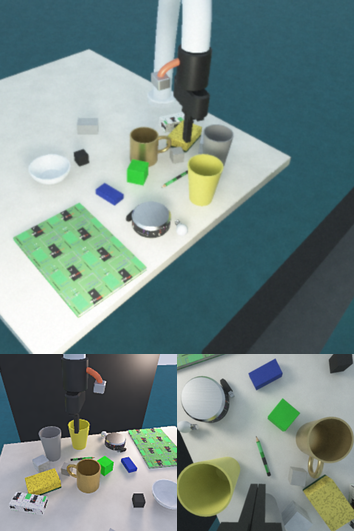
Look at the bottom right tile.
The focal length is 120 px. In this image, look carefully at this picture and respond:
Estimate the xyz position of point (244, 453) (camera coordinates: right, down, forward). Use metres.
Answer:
(-0.047, 0.025, 0.269)

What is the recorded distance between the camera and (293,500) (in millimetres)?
275

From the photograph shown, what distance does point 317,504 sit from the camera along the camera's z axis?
0.24 meters

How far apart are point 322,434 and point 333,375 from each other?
0.407ft

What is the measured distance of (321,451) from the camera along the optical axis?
0.26 m

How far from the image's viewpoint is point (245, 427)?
10.45 inches

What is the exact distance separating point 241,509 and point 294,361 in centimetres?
34.5

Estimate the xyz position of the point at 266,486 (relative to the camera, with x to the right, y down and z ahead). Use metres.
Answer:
(0.003, 0.101, 0.274)

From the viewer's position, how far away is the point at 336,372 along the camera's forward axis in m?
0.25

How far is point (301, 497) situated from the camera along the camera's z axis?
0.899 feet

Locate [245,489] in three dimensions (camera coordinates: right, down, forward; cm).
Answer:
(-4.6, 10.7, 27.5)

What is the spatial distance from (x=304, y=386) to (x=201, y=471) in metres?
0.26

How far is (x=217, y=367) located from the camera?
0.847 ft

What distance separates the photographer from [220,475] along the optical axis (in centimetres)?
26.9

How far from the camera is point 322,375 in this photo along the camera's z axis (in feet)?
0.84

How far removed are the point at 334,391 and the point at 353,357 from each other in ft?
0.25

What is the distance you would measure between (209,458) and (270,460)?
13.5 centimetres
